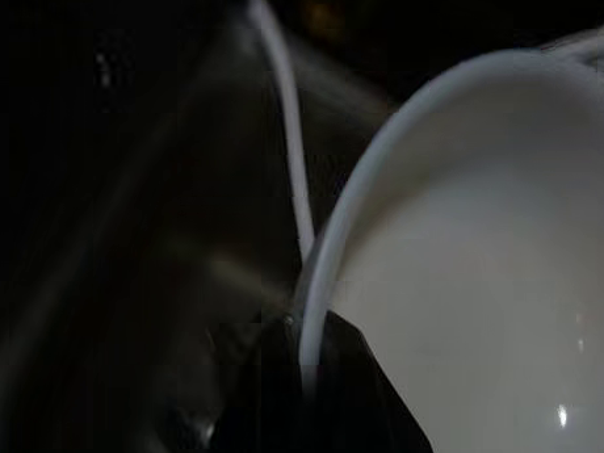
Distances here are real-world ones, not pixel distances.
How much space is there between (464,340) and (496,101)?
0.203 ft

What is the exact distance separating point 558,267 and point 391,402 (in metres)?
0.10

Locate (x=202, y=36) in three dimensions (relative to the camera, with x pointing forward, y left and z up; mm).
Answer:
(323, 60, 115)

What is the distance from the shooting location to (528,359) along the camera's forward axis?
15.2 cm

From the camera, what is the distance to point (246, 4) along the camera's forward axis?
0.33m

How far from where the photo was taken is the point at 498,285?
0.15 meters

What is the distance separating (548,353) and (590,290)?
2.1 cm

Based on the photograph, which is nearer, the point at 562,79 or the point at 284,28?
the point at 562,79

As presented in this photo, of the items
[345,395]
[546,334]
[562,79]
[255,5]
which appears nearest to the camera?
[345,395]

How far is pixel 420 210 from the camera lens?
0.14m

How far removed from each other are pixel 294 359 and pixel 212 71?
0.923ft

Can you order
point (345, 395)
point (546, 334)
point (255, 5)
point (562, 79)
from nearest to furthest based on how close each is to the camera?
1. point (345, 395)
2. point (562, 79)
3. point (546, 334)
4. point (255, 5)

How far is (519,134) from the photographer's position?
0.13 metres

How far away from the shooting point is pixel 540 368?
0.15 meters

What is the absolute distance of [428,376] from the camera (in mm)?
135

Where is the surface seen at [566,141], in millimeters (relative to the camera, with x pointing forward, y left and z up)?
(130, -61, 20)

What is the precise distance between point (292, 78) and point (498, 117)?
254mm

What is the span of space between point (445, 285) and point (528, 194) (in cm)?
3.2

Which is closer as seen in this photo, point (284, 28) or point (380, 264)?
point (380, 264)

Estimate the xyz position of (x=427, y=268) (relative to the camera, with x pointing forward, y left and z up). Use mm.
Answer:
(136, -31, -10)

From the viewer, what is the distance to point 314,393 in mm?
81

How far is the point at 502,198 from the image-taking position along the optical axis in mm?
143
